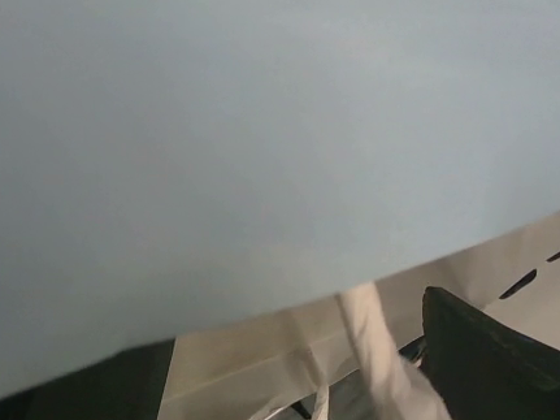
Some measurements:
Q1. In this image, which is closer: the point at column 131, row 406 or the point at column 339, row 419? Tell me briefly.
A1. Going with the point at column 131, row 406.

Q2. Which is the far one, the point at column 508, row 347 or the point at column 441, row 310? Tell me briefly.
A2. The point at column 441, row 310.

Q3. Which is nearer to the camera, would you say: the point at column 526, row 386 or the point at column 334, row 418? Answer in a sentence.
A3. The point at column 526, row 386 is closer.

